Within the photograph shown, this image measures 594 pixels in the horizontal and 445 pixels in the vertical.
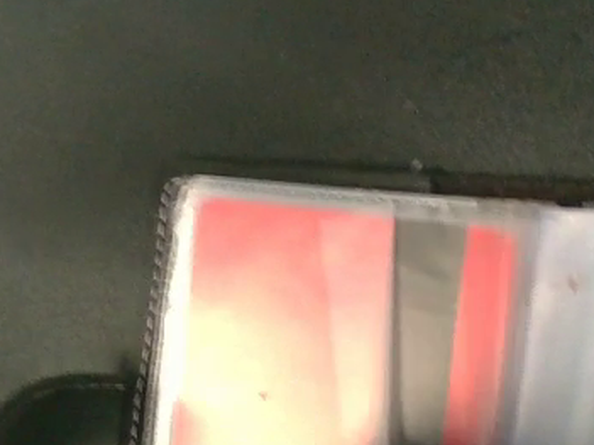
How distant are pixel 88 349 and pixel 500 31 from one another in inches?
4.02

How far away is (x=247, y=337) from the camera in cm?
10.4

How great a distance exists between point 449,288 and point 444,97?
0.100ft

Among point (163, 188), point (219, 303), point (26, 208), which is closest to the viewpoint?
point (219, 303)

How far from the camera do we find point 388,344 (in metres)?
0.09

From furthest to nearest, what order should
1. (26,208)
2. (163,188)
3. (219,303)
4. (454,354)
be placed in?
1. (26,208)
2. (163,188)
3. (219,303)
4. (454,354)

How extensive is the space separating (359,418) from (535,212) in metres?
0.04

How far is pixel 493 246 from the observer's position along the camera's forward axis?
0.280 ft

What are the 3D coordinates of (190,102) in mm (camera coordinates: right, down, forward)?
(-20, -22, 130)

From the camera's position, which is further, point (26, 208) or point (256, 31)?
point (26, 208)

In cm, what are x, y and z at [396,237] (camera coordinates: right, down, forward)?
(1.4, 0.2, 9.3)

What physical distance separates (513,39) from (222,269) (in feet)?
0.18

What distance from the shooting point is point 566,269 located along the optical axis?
7.9 cm

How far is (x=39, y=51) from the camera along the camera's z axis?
159 mm

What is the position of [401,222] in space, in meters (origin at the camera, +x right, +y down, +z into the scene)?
(0.015, 0.000, 0.093)

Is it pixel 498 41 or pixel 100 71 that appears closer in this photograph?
pixel 498 41

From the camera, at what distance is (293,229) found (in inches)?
4.00

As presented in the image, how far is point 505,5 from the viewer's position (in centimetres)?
9.6

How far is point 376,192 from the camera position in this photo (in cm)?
10.2

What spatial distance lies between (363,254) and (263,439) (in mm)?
33

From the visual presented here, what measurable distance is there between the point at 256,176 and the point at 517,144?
47 mm

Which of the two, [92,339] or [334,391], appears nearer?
[334,391]

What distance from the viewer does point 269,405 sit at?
0.329 ft
